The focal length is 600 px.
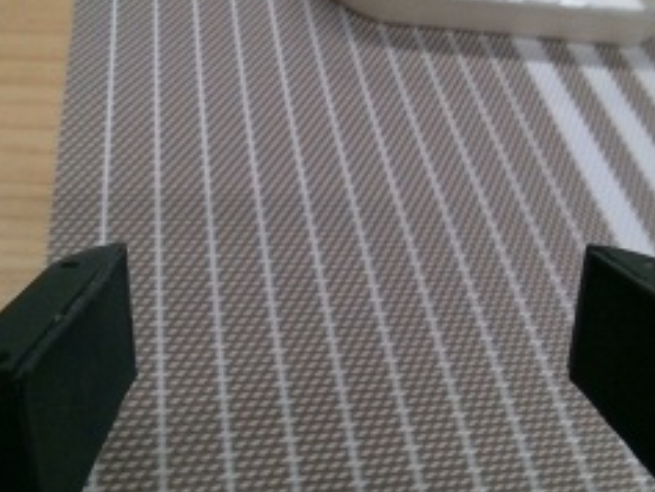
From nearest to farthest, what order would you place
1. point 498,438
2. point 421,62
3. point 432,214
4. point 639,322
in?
point 639,322 < point 498,438 < point 432,214 < point 421,62

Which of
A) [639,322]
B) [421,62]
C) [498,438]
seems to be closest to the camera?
[639,322]

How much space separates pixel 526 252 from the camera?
165mm

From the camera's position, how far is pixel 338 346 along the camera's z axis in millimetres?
138

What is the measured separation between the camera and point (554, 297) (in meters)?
0.159

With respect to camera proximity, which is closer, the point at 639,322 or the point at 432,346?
the point at 639,322

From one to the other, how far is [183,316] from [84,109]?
6.9cm

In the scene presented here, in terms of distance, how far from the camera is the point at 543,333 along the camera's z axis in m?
0.152

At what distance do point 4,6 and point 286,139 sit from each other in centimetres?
9.7

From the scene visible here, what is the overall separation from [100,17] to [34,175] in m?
0.065

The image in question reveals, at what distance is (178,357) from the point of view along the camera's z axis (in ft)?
0.423

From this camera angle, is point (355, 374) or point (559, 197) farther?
point (559, 197)

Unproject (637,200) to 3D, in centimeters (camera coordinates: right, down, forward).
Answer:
(9.3, -1.4, 18.5)

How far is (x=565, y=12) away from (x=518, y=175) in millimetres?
74

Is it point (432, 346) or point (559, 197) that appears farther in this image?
point (559, 197)

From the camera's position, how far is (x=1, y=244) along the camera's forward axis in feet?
0.441

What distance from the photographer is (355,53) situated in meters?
0.197

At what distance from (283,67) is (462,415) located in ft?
0.380

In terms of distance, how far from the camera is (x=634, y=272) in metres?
0.086

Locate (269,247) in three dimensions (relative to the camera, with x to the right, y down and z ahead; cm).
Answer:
(-1.5, 0.0, 14.9)

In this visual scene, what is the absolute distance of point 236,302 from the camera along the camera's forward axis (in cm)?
13.9

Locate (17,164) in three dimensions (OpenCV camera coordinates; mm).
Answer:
(-79, -21, 147)

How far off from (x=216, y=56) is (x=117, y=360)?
0.123 meters
